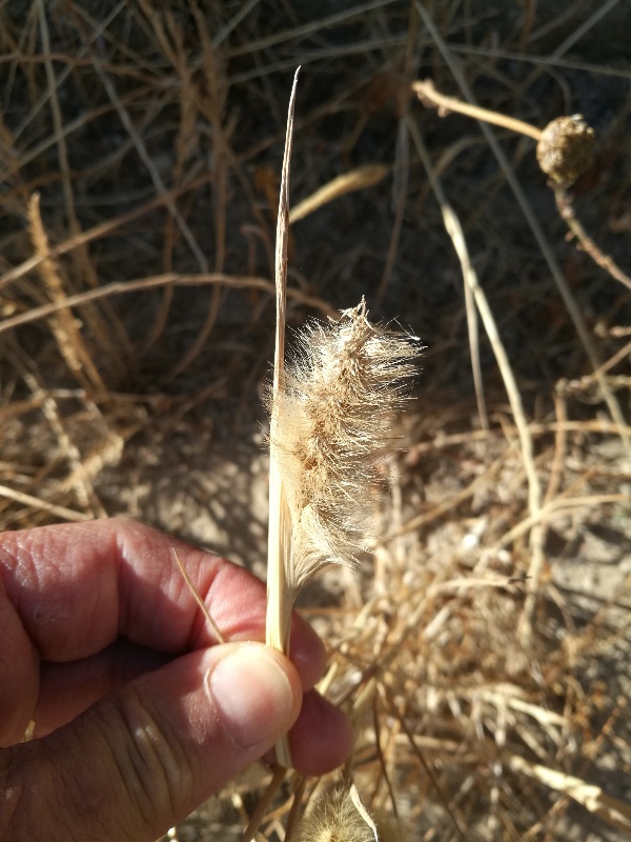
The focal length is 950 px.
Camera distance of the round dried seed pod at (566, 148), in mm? 198mm
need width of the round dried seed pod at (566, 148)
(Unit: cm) 1.5cm
